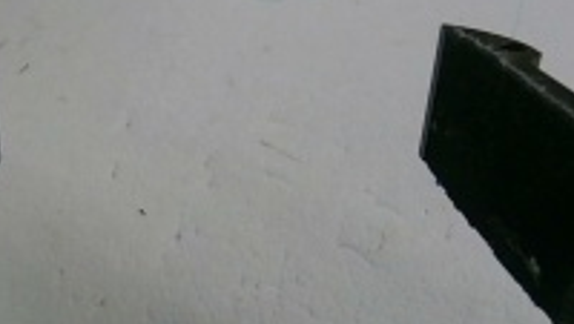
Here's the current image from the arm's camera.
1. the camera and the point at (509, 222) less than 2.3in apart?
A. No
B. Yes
A.
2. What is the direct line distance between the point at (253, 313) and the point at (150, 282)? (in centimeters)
2.8cm
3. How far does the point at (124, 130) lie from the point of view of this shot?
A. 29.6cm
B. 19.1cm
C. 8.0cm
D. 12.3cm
B.
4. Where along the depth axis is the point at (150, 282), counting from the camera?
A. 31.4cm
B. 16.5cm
B.
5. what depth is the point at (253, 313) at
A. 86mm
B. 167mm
B.
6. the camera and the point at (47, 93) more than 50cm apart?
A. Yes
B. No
B.
